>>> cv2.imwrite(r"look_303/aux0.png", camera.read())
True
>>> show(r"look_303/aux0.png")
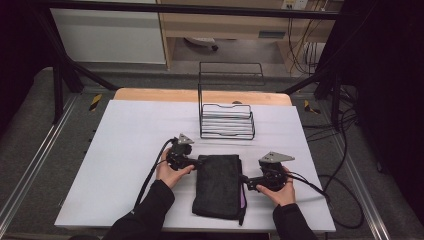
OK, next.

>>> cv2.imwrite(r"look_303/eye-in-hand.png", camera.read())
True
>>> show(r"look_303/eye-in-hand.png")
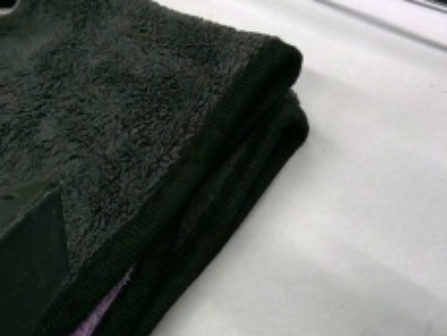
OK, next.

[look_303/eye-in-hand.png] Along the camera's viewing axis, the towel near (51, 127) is 151 millimetres out.
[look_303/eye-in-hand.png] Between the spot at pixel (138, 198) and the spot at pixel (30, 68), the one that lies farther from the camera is the spot at pixel (30, 68).
